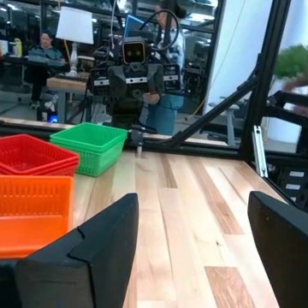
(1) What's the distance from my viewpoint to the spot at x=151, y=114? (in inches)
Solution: around 93 inches
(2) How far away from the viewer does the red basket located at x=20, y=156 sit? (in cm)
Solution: around 54 centimetres
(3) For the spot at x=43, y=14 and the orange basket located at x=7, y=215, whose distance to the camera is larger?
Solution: the spot at x=43, y=14
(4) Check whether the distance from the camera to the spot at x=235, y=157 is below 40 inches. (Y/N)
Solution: Y
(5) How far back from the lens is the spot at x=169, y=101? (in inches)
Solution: around 90 inches
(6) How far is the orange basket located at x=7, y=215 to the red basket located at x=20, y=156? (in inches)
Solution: around 7 inches
